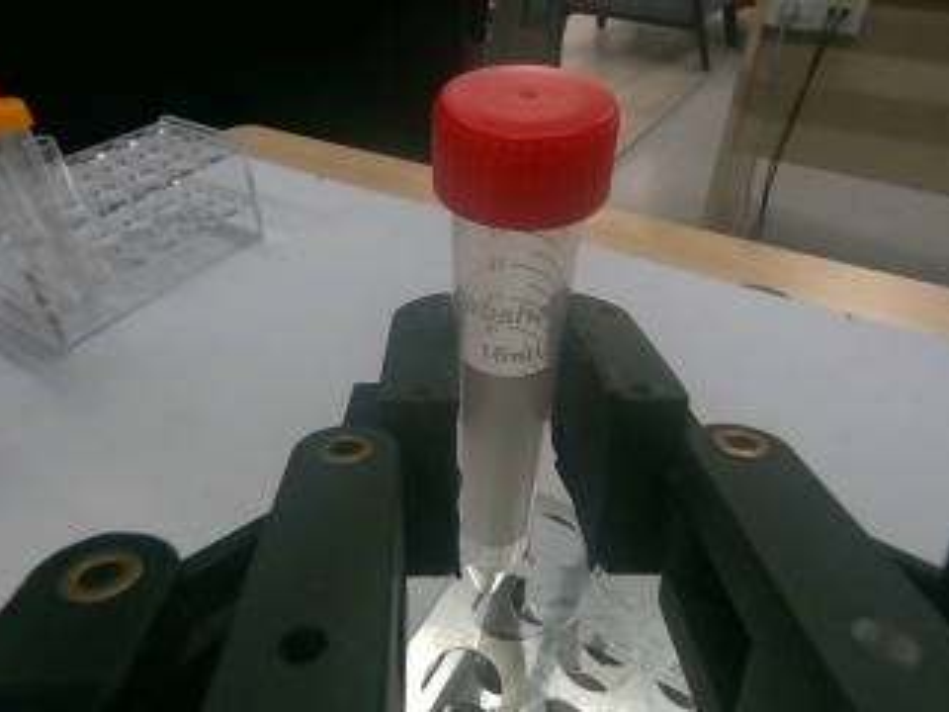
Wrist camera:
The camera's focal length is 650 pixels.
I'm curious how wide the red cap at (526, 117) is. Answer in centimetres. 1.7 centimeters
